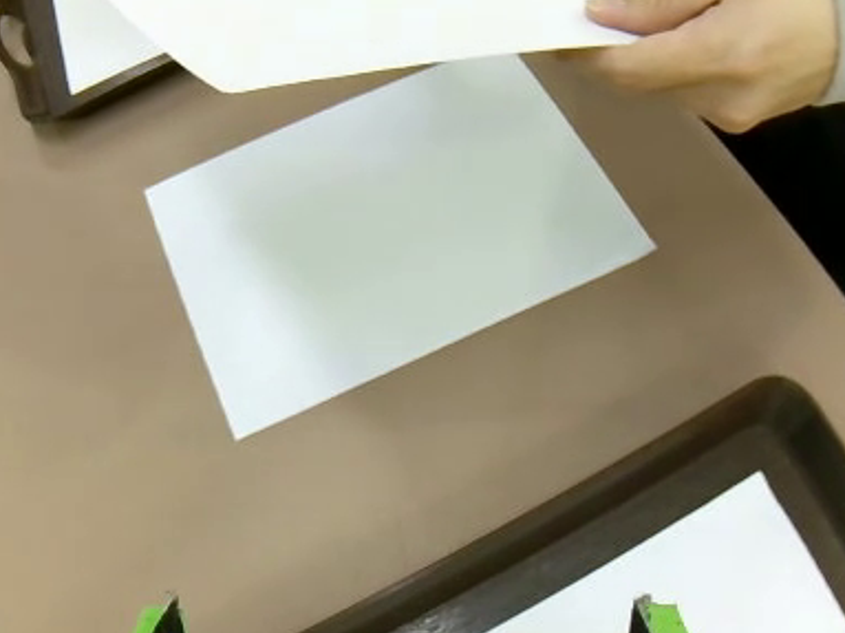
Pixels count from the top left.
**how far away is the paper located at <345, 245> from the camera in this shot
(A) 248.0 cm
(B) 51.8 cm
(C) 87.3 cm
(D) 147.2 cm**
(B) 51.8 cm

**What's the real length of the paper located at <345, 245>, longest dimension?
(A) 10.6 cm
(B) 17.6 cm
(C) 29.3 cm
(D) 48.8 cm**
(C) 29.3 cm

